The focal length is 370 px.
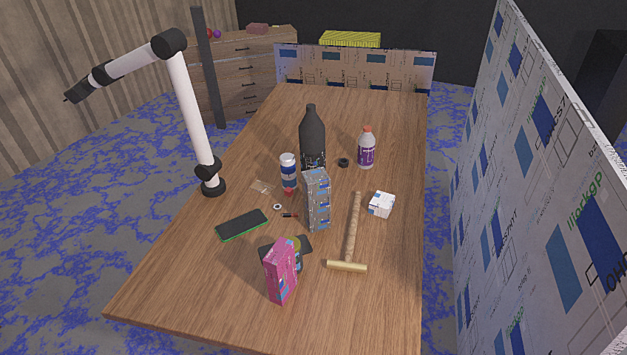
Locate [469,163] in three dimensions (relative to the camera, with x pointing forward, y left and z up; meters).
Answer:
(1.682, -0.720, 0.063)

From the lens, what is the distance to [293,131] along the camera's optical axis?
1.621 m

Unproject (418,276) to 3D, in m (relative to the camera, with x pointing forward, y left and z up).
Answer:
(1.000, -0.288, -0.272)

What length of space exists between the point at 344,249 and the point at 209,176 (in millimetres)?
509

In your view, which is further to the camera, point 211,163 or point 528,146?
point 211,163

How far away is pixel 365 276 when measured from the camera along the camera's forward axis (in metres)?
1.005

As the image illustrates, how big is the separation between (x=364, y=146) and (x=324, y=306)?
60.9 cm

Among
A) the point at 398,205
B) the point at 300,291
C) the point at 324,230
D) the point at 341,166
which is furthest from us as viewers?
the point at 341,166

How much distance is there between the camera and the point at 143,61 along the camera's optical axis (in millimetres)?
1059

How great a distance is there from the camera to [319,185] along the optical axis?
103.1cm

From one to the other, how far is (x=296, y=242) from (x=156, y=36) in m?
0.654

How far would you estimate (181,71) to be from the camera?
102.8 centimetres

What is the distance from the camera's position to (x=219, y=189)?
1.276 meters

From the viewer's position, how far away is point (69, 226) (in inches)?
81.14

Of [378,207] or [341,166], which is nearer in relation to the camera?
[378,207]

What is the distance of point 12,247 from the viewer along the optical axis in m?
1.952

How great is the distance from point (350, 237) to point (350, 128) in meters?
0.670
